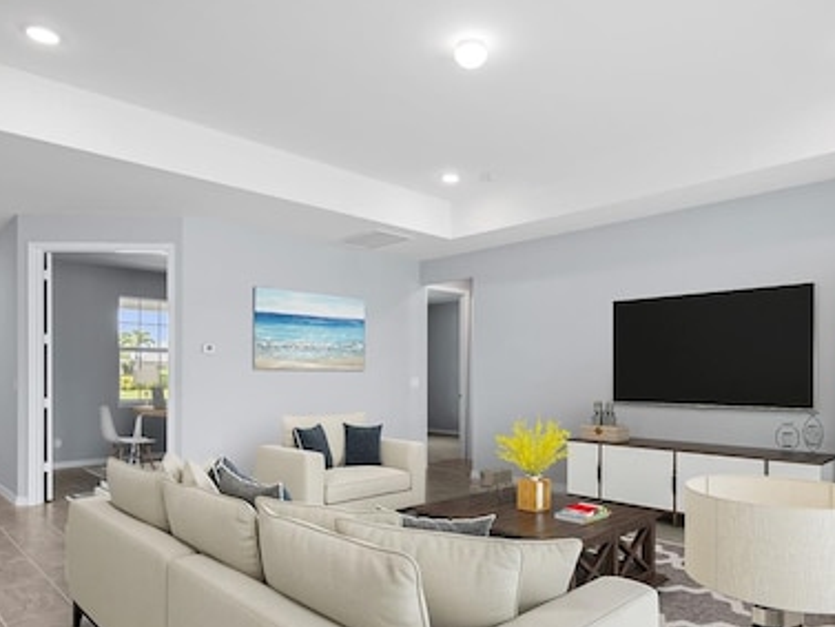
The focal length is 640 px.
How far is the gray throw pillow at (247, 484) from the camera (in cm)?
252.5
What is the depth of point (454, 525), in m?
1.997
